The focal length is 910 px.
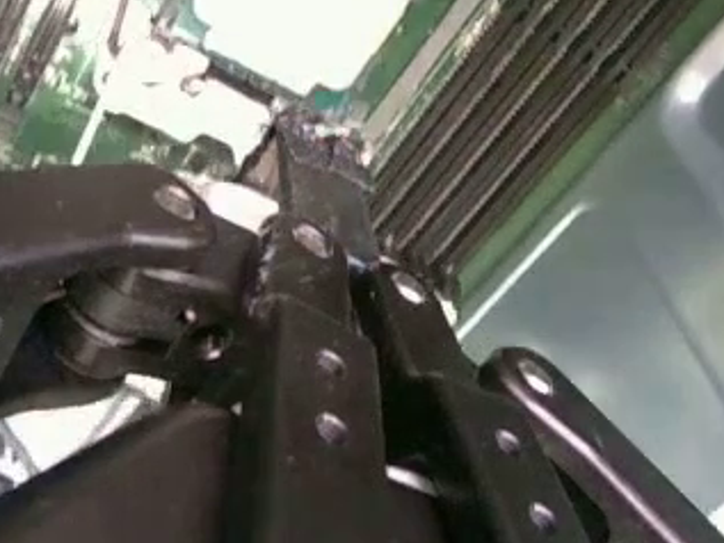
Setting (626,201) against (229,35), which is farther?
(626,201)

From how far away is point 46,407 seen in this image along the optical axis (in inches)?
4.00

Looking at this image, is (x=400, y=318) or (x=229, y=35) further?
(x=229, y=35)

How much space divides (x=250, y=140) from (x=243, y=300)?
0.121 meters

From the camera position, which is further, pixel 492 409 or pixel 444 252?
pixel 444 252

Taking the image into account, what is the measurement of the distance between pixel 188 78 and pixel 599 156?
10.8cm

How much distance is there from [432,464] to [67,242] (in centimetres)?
4.5

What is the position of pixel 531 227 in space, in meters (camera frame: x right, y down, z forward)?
(0.045, -0.012, 0.255)

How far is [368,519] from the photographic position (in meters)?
0.076

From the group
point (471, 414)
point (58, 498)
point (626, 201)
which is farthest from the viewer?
point (626, 201)

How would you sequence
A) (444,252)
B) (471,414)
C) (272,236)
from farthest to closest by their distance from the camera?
(444,252), (272,236), (471,414)

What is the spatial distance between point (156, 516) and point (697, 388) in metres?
0.144

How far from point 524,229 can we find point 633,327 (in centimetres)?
5.2

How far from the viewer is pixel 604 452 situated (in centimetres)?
11.4

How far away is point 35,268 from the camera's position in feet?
0.295

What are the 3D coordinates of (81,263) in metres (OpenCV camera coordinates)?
(-0.031, -0.001, 0.096)

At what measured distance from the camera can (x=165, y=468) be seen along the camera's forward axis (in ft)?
0.250

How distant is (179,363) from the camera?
0.112m

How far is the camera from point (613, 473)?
0.111 metres

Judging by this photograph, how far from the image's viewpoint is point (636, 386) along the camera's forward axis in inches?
8.03

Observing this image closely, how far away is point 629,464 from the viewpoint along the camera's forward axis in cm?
11.5

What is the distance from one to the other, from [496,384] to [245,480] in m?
0.053

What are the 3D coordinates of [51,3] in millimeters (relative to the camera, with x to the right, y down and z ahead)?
(-72, -63, 202)
